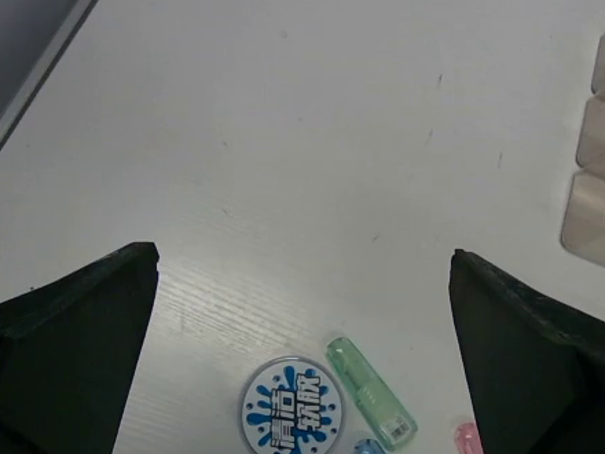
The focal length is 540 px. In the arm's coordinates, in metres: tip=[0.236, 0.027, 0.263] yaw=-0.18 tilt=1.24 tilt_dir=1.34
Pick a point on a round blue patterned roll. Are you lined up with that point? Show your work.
Round blue patterned roll: pixel (292, 410)
Where the gripper would land if it went straight down: (257, 343)
Gap right in the image ≈ 0.019 m
Gap up in the image ≈ -0.043 m
Image right, in the arm's axes = (cos(yaw), sin(yaw)) = (cos(-0.18), sin(-0.18)) = (0.984, -0.179)
Image up, in the arm's axes = (-sin(yaw), cos(yaw)) = (0.179, 0.984)
Move = gap right × image right + gap up × image up = 0.019 × (0.984, -0.179) + (-0.043) × (0.179, 0.984) = (0.011, -0.046) m
New position = tip + move = (0.236, 0.027) + (0.011, -0.046) = (0.247, -0.019) m
Length of the move = √(0.011² + (-0.046)²) = 0.047 m
Lined up (within 0.02 m)? 0.047 ≥ 0.02, so no
